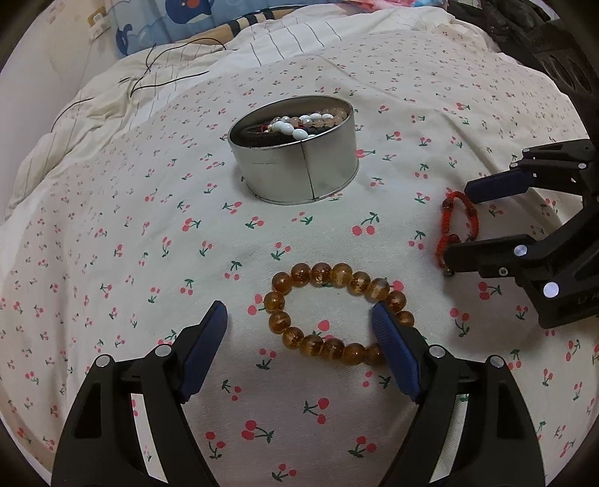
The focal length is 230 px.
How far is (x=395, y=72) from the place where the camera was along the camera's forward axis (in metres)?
0.25

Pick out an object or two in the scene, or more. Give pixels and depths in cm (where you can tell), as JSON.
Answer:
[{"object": "thin black cable", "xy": [148, 72]}, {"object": "amber bead bracelet", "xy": [337, 312]}, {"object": "blue cartoon-print cushion", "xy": [175, 26]}, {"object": "round tin", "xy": [295, 165], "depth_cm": 13.9}, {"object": "bedspread", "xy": [112, 232], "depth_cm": 19.4}]

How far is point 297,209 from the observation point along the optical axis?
15.5cm

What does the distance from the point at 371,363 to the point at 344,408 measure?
0.088ft

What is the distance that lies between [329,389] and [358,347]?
0.03m

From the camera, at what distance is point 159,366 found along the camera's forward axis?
0.06 meters

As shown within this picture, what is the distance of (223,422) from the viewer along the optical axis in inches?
3.78

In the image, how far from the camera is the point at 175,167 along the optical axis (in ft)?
0.73

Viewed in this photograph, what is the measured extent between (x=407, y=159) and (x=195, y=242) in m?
0.17

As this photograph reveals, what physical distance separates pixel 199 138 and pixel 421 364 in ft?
0.97

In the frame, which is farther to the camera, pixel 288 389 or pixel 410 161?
pixel 410 161

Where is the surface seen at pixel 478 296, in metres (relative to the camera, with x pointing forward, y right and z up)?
(0.104, 0.107, -0.031)

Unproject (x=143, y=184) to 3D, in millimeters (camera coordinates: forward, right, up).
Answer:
(216, -177, 69)

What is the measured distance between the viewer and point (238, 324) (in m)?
0.13

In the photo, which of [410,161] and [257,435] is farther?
[410,161]

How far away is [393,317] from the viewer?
9.5 cm

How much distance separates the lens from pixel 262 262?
141 millimetres

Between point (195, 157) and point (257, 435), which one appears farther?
point (195, 157)
